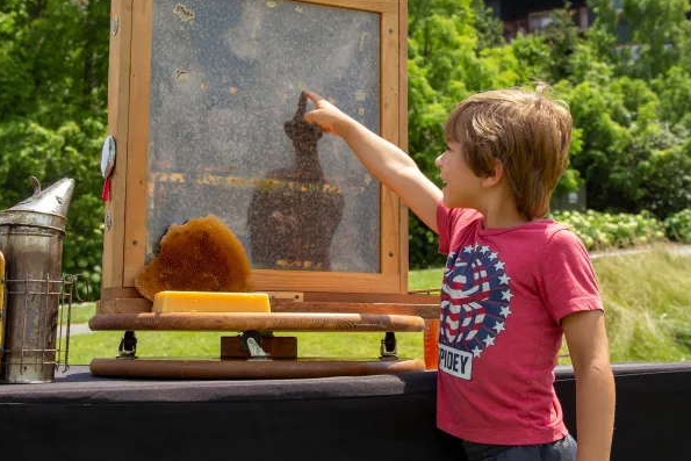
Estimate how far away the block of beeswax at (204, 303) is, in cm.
258.8
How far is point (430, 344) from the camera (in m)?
3.23
